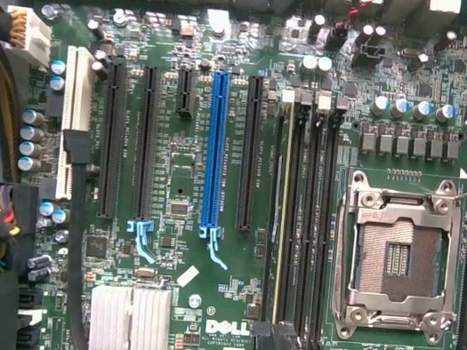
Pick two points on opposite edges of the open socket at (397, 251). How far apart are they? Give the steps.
Actual size ≈ 8.3 cm
Endpoints: (392, 328), (402, 192)
Size in pixels = √((402 − 392)² + (328 − 192)²) = 136 px
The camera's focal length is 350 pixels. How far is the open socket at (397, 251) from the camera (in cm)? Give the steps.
Distance = focal length × actual size / size in pixels = 350 × 8.3 / 136 = 21.4 cm
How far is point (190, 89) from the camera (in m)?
0.201
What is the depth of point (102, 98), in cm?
20.9
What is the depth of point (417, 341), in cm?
21.7
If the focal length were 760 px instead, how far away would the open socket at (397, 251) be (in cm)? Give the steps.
Distance = focal length × actual size / size in pixels = 760 × 8.3 / 136 = 46.4 cm
